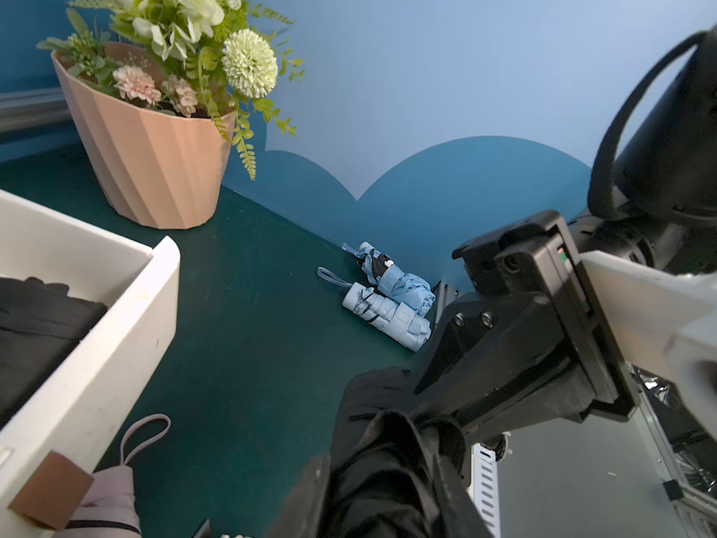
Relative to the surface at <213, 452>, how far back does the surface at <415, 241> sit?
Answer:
34.9 centimeters
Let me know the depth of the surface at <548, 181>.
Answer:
54.2 centimeters
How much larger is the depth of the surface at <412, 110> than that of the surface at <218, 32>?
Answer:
17.5 centimeters
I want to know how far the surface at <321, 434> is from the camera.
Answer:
36.1 centimeters
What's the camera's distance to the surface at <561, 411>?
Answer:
11.9 centimeters
